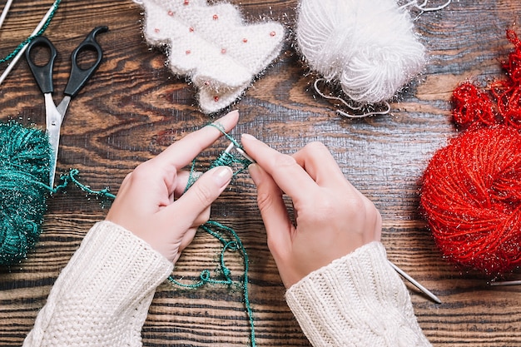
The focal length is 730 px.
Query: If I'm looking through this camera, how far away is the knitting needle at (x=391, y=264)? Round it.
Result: roughly 28 inches
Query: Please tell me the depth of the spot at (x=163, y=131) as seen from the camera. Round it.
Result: roughly 30 inches
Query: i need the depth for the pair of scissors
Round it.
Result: roughly 30 inches
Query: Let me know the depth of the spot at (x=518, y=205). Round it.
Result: roughly 27 inches
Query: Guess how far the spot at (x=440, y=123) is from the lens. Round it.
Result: roughly 30 inches
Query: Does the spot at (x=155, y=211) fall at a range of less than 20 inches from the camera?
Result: nope
